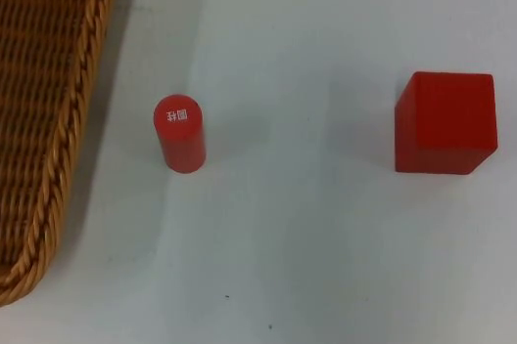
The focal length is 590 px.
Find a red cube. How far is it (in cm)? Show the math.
Pixel: (446, 122)
Opposite edges: (395, 121), (497, 124)
Size in pixels = sqrt((497 - 395)**2 + (124 - 121)**2) = 102 px
Physical size ~ 6.5 cm
Distance from the camera = focal length * physical size / size in pixels = 590 * 6.5 / 102 = 37.6 cm
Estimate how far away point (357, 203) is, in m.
0.403
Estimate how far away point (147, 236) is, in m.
0.400
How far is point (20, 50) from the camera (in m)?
0.430
